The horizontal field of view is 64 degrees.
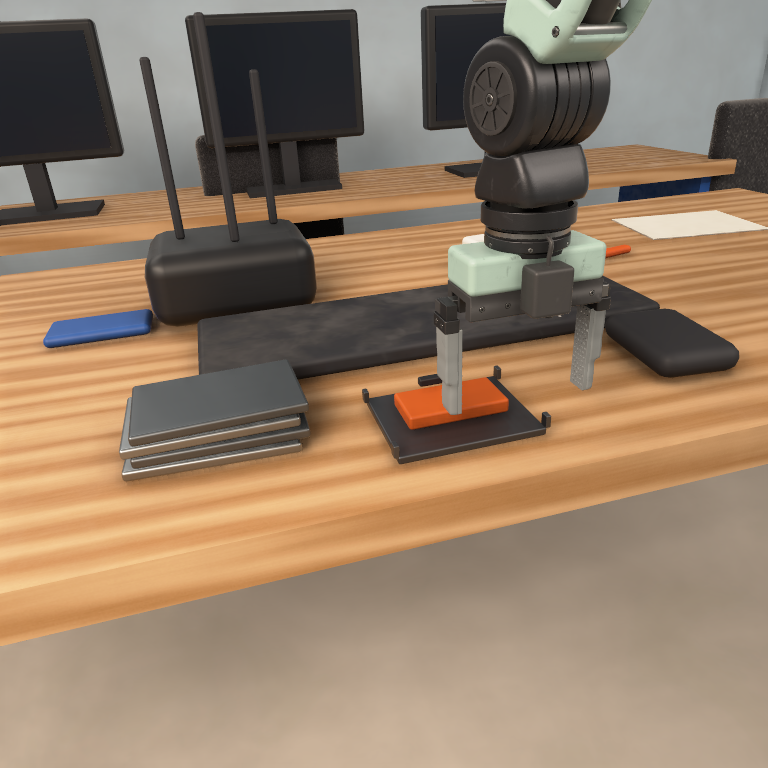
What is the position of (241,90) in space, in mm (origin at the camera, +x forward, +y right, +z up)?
(1615, -372, 767)

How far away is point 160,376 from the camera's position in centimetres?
69.2

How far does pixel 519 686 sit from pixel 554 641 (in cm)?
13.2

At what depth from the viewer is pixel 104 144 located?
1.566 m

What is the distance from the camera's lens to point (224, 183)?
2.542 ft

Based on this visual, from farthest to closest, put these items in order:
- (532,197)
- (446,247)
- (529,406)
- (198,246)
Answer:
(446,247), (198,246), (529,406), (532,197)

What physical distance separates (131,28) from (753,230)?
2.152 m

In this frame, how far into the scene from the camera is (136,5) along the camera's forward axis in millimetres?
2178

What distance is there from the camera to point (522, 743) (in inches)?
41.79

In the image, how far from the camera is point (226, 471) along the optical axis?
1.707 feet

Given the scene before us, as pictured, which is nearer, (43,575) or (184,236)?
(43,575)

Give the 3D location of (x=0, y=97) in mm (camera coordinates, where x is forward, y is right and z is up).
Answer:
(1466, -910, 680)

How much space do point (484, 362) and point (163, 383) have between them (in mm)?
334

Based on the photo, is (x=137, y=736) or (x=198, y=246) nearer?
(x=198, y=246)

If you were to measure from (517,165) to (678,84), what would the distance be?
9.904ft

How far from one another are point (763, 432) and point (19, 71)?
1690 millimetres

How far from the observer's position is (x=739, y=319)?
0.751m

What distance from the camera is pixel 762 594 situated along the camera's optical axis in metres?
1.321

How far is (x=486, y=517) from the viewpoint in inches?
19.61

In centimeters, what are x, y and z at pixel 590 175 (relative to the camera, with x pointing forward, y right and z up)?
(174.1, 58.2, 58.8)

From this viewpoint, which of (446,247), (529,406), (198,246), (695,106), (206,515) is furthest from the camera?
(695,106)

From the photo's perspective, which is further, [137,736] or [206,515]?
[137,736]

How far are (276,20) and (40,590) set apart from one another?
61.96 inches
